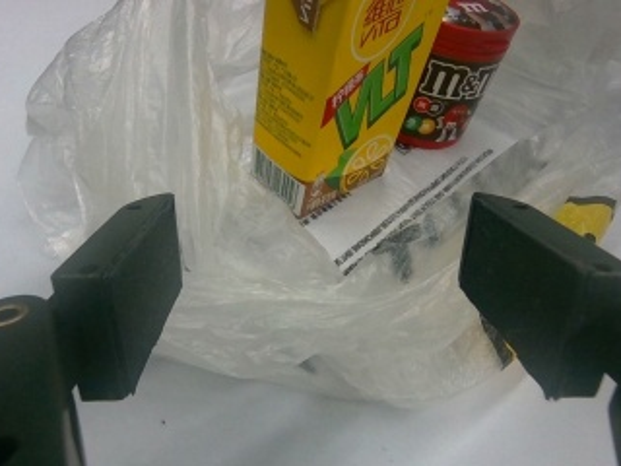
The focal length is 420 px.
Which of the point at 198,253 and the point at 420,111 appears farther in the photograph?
the point at 420,111

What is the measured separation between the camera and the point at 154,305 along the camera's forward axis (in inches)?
3.36

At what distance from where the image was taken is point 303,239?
0.154 metres

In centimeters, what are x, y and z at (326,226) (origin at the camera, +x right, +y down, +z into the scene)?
(0.8, -0.3, 20.6)

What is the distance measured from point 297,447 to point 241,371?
4.1cm

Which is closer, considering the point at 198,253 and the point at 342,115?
the point at 198,253

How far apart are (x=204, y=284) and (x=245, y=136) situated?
13.6cm

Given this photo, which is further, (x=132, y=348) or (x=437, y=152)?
(x=437, y=152)

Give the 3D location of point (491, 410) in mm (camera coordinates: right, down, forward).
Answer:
(67, 66, 159)

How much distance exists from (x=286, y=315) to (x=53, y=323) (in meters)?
0.066

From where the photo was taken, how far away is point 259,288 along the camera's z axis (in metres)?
0.124

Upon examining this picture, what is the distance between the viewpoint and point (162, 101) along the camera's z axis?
15.1cm

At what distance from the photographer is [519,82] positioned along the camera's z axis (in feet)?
0.964

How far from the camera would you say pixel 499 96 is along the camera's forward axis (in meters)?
0.296

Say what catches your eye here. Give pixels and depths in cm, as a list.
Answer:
- tub [460,78]: 22.4 cm
- carton [338,96]: 16.3 cm

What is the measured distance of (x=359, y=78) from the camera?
16.5cm

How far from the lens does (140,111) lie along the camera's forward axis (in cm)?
14.2

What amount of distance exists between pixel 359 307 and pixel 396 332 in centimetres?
1.7
